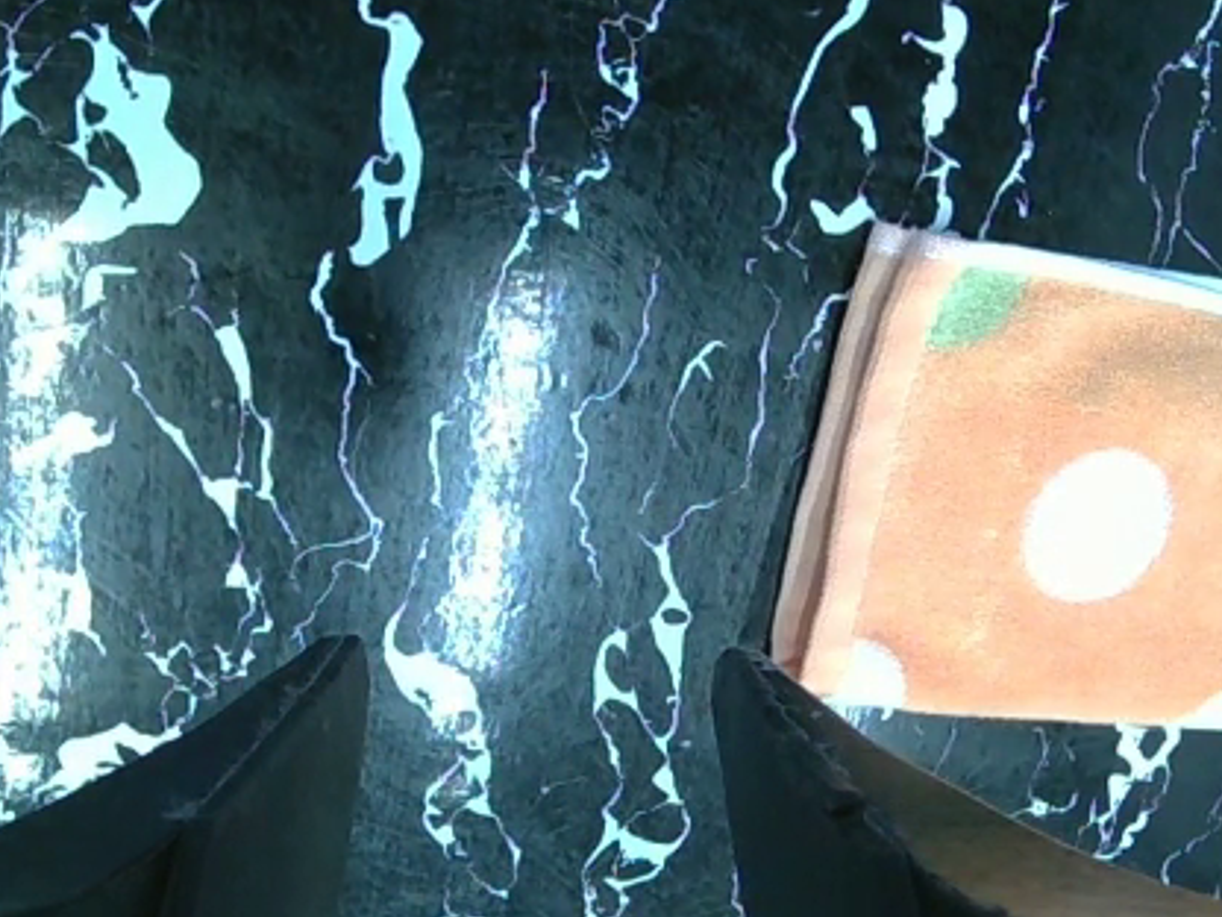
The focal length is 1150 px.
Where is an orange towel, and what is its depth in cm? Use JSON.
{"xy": [1114, 495], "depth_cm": 30.5}
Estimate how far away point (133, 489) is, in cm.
25.7
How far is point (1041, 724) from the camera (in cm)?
33.5
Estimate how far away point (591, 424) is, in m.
0.276
